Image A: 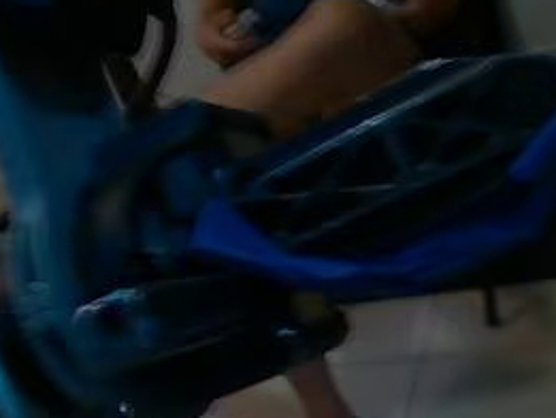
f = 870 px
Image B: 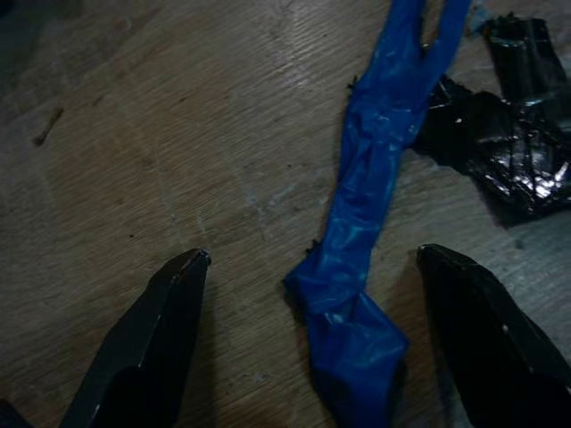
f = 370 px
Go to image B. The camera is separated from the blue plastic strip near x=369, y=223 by 4.1 inches.
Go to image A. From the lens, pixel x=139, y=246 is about 7.1 inches away.
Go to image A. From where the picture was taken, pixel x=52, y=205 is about 7.2 inches away.
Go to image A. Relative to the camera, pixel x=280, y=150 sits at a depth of 6.5 inches.
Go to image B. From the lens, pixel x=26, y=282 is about 4.8 inches away.
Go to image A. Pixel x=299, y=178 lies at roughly 6.2 inches from the camera.
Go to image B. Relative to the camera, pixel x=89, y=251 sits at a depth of 4.8 inches.
